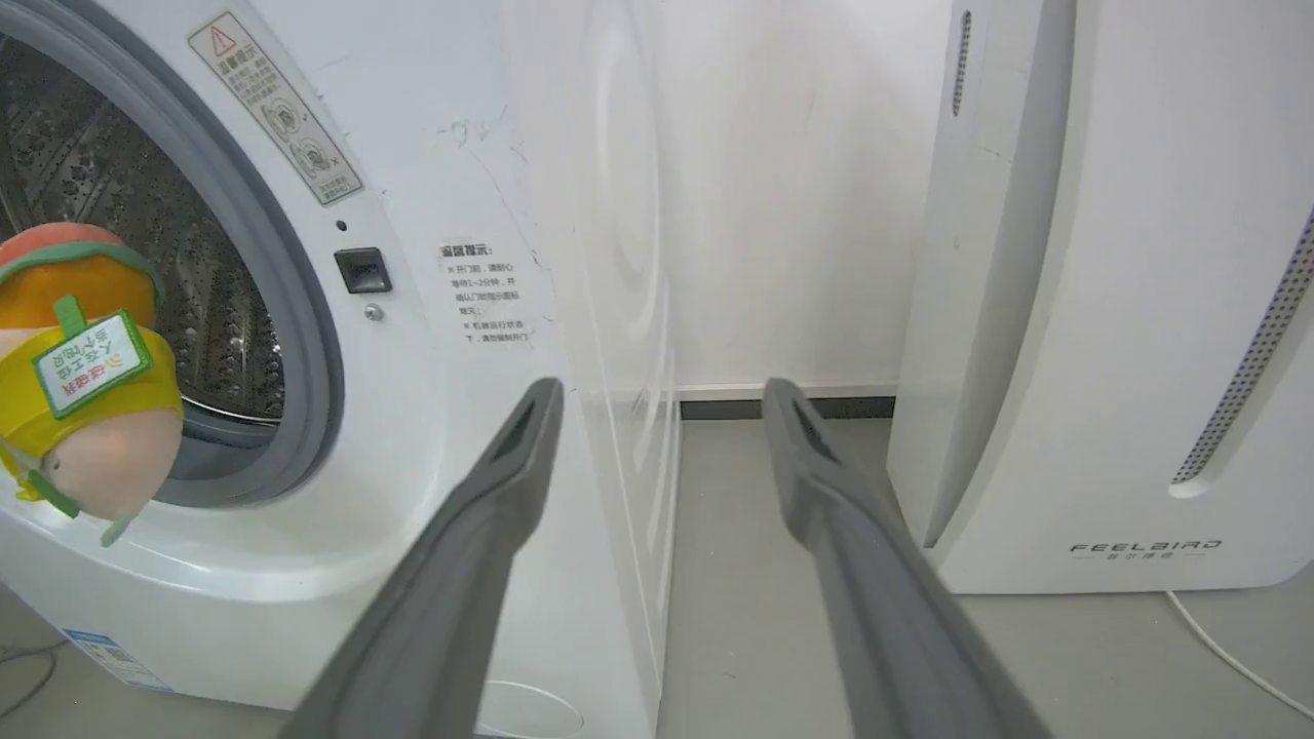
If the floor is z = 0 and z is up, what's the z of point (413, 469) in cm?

35.9

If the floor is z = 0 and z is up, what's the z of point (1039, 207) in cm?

44.1

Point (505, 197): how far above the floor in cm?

51.9

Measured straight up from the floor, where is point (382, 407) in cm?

40.5

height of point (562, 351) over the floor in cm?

44.8

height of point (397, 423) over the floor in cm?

39.4

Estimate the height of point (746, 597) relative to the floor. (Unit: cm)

0.0

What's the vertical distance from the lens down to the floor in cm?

55.8

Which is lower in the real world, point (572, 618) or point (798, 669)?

point (798, 669)

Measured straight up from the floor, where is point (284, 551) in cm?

27.1

